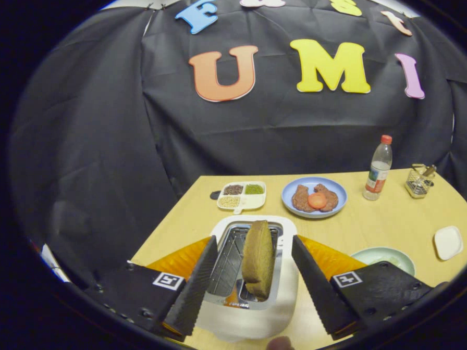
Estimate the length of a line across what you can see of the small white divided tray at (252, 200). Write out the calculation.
True size ≈ 16.6 cm
Opposite edges: (218, 197), (265, 197)
Size in the image = 265 - 218 = 47 px
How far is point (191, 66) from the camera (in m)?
0.633
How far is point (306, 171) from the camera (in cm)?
79.7
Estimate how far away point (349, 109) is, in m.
0.642
